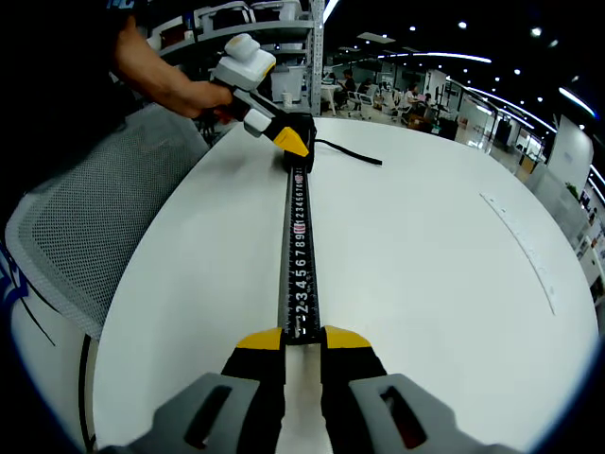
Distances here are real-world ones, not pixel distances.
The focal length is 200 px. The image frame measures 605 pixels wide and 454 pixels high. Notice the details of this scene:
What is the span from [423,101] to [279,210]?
5615 millimetres

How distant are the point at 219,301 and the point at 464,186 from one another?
18.14 inches

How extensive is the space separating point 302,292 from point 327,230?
0.089 meters

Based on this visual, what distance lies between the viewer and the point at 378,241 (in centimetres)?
19.9

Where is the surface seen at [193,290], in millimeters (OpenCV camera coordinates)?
(-100, 50, 151)

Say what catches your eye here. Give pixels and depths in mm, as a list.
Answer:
- blade [300, 256]: 164 mm

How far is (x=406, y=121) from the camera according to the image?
3962 mm

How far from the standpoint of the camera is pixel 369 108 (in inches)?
164.69

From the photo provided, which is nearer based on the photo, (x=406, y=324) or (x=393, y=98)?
(x=406, y=324)

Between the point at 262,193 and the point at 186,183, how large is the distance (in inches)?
5.75

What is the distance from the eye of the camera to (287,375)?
109mm

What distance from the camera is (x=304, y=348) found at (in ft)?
0.402

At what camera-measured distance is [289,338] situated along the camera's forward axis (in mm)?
112

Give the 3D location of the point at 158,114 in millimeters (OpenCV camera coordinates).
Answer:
(-283, -227, 252)

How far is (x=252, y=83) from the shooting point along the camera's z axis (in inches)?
7.95

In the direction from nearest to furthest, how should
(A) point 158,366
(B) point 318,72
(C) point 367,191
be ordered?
(A) point 158,366, (C) point 367,191, (B) point 318,72

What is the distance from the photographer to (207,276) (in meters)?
0.163

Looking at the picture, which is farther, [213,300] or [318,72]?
[318,72]
